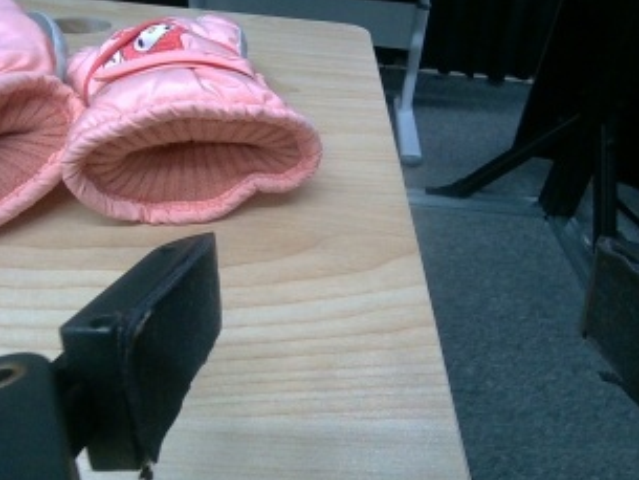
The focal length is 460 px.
For this image, determine the depth of pixel (514, 183). [cm] Approximately 133.7 centimeters.
For this image, determine the depth of pixel (223, 464). [cm] Approximately 12.3 centimeters.
For this image, determine the depth of pixel (522, 393). [cm] Approximately 80.7 centimeters.
For this image, determine the depth of pixel (610, 105). [cm] Approximately 102.4 centimeters.
